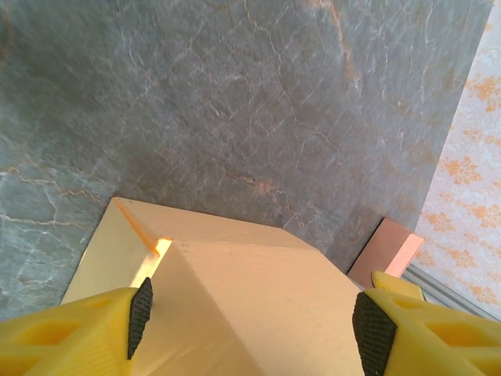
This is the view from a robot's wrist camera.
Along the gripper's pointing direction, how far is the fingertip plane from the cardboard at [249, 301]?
Approx. 0.8 in.

